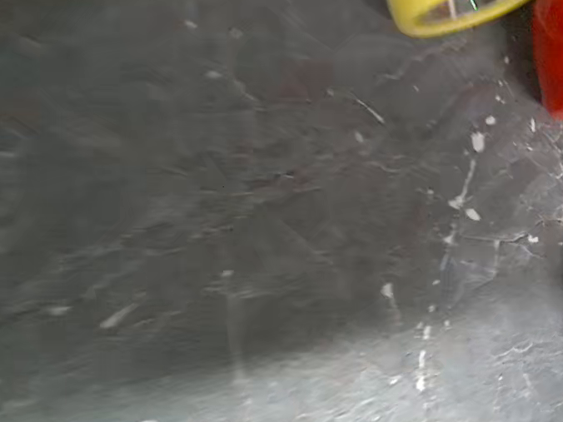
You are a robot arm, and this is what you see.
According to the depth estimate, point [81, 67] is 15 centimeters from the camera.
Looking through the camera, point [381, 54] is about 15 centimeters away.
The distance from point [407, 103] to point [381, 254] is 4 centimeters.
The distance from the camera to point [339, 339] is 16 centimeters.
